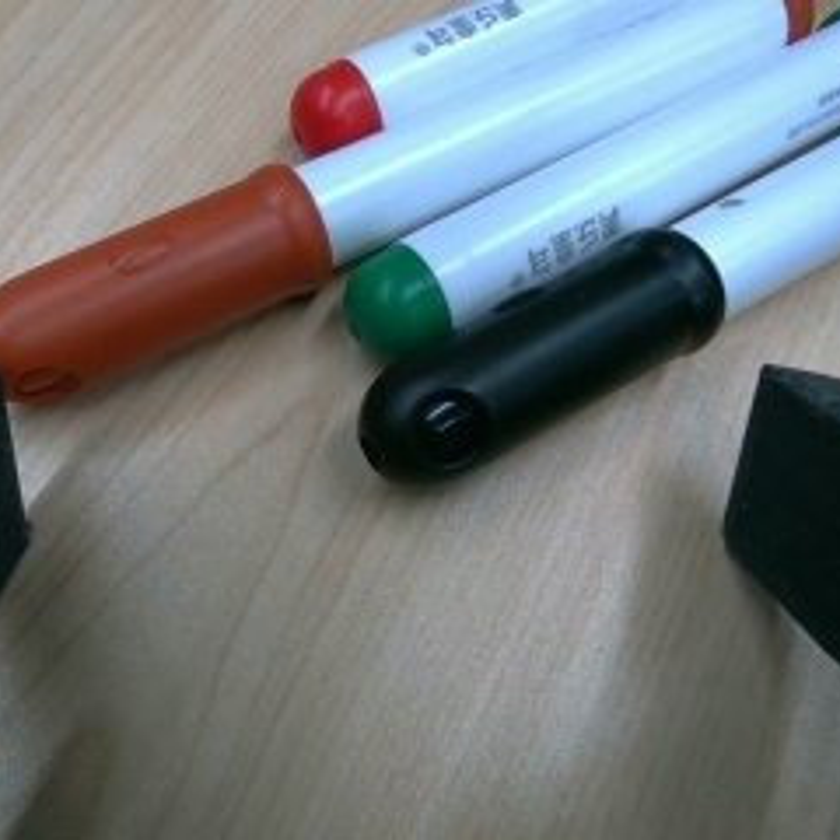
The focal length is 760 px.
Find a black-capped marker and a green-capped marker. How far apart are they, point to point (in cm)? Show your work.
Black-capped marker: pixel (547, 351), depth: about 8.8 cm
Green-capped marker: pixel (631, 218), depth: about 10.0 cm
Gap in the image plane: about 2.4 cm
Depth gap = 10.0 - 8.8 = 1.2 cm
Straight-line distance = sqrt(gap in the image plane^2 + depth gap^2) = sqrt(2.4^2 + 1.2^2) = 2.7 cm
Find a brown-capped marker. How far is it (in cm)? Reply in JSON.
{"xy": [155, 288], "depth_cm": 9.3}
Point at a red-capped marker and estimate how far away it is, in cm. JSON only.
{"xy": [348, 99], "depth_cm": 10.5}
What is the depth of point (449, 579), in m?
0.094
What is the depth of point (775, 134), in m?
0.105
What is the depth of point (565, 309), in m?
0.090
